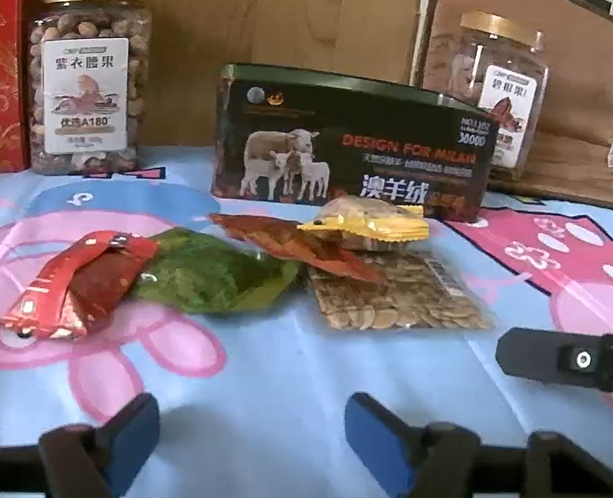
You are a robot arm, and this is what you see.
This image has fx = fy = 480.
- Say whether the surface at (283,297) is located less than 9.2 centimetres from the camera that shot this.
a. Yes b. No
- b
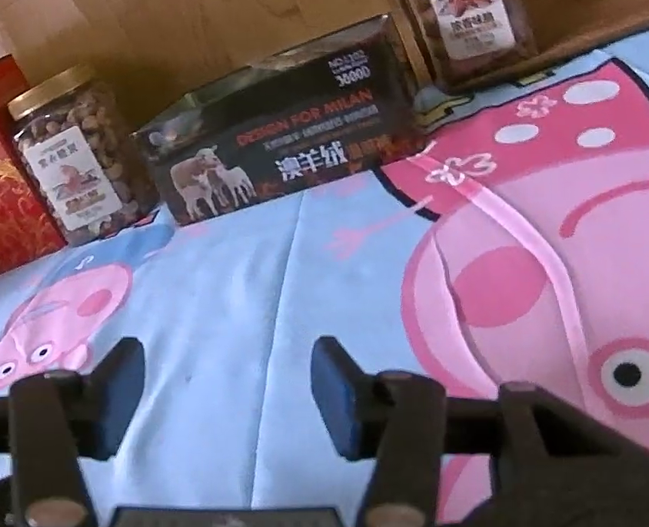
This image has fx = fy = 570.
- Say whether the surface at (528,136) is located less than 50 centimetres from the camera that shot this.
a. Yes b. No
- a
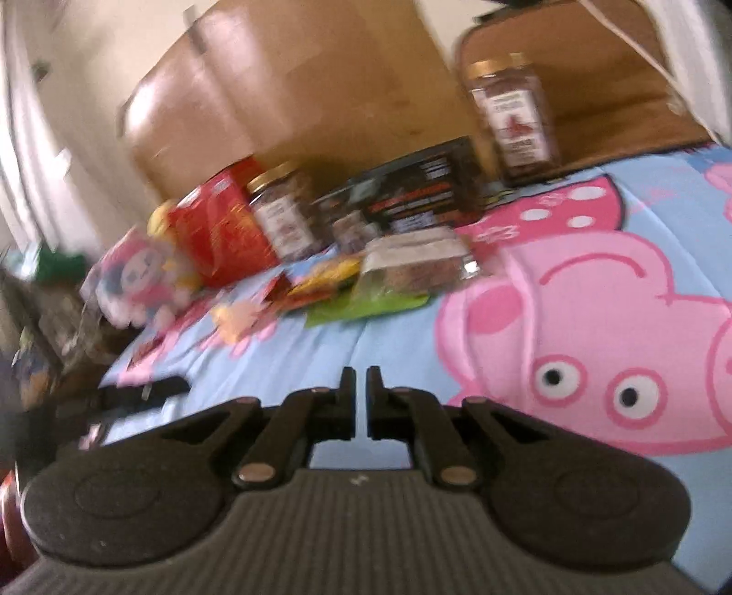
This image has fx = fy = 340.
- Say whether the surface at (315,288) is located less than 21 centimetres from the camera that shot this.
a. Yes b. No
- b
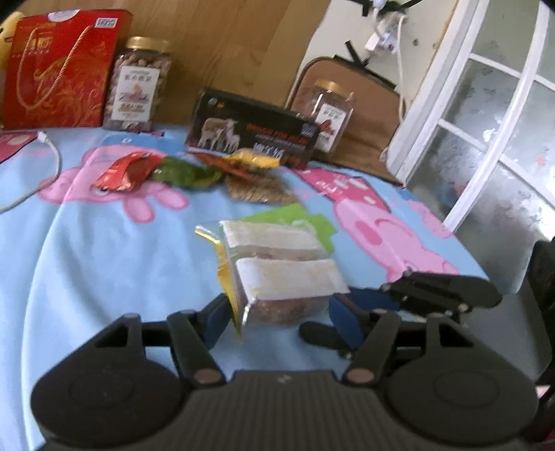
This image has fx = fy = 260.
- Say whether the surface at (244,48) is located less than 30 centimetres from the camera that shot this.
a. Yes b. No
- b
